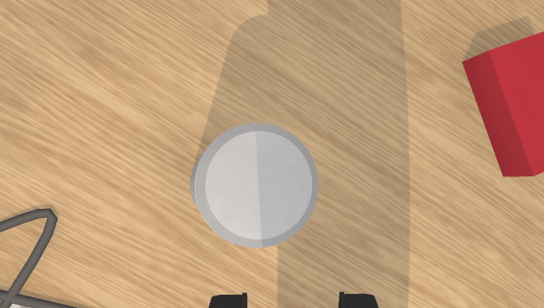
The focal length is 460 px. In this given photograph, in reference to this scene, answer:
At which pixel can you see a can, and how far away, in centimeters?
(255, 185), 19.4 centimeters

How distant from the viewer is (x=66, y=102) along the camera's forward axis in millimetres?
309

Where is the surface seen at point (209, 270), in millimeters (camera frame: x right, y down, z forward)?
(-42, 79, 320)

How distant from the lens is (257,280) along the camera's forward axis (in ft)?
1.068

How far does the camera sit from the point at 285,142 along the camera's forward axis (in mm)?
197

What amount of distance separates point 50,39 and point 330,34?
0.632ft

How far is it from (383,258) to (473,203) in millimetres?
87

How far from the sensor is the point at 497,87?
1.107 ft

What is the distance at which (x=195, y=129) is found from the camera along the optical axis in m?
0.324

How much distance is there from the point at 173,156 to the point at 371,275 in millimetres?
167

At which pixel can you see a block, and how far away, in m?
(525, 106), 0.336 m

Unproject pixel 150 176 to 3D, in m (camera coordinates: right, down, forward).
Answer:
(-0.081, 0.015, 0.316)

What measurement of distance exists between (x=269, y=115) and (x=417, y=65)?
0.125 m

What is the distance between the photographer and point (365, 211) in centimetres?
34.3

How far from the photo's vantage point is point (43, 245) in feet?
0.974

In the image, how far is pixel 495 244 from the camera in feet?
1.187
